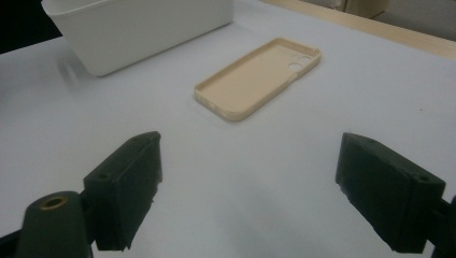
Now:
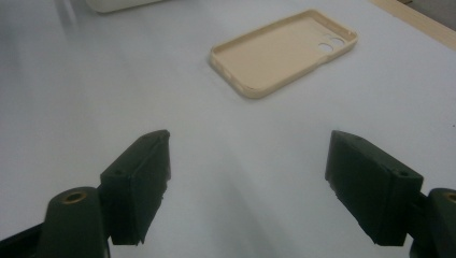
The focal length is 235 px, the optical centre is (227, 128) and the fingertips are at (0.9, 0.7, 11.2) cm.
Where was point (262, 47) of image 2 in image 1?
[239, 77]
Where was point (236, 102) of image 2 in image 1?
[222, 127]
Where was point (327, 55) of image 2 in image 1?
[296, 72]
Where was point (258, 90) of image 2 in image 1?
[240, 113]
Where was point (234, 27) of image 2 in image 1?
[214, 66]
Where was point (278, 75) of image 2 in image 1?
[256, 97]
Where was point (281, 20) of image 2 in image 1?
[252, 52]
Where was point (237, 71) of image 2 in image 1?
[218, 100]
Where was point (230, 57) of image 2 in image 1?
[212, 90]
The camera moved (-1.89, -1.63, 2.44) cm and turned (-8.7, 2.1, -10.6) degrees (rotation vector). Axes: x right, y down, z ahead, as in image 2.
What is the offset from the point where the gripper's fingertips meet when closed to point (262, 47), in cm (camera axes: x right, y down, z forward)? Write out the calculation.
Match in image 1: (239, 77)
Lens distortion: small
Without the rotation = (239, 77) rotated by (8.7, -2.1, 10.6) degrees = (244, 41)
Disparity in x = 244 - 262 = -18 px
Pixels from centre = 244 - 227 = 17 px
Depth = (focal length × move right - pixels from centre × move ahead) / disparity = (235 × (-1.89) - 17 × 2.44) / (-18) = (-444.15 - 41.48) / (-18) = -485.63 / (-18) = 27.0 cm
Right of the camera = (x - centre x) × depth / focal length = (262 - 227) × 27.0 / 235 = 4.0 cm
Down from the camera = (y - centre y) × depth / focal length = (47 - 128) × 27.0 / 235 = -9.3 cm
From the fingertips = (right, down, depth) - fingertips = (4.0, -9.3, 27.0) - (0.9, 0.7, 11.2) = (3.1, -10.0, 15.8) cm
Would closing now pinch that exact spot? no
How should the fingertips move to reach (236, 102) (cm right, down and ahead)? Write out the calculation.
Match in image 1: (222, 127)
Lens distortion: small
Without the rotation = (222, 127) rotated by (8.7, -2.1, 10.6) degrees = (217, 89)
Disparity in x = 217 - 236 = -19 px
Pixels from centre = 217 - 227 = -10 px
Depth = (focal length × move right - pixels from centre × move ahead) / disparity = (235 × (-1.89) - (-10) × 2.44) / (-19) = (-444.15 - (-24.4)) / (-19) = -419.75 / (-19) = 22.1 cm
Right of the camera = (x - centre x) × depth / focal length = (236 - 227) × 22.1 / 235 = 0.8 cm
Down from the camera = (y - centre y) × depth / focal length = (102 - 128) × 22.1 / 235 = -2.4 cm
From the fingertips = (right, down, depth) - fingertips = (0.8, -2.4, 22.1) - (0.9, 0.7, 11.2) = (-0.1, -3.1, 10.9) cm
Would closing now pinch that exact spot? no
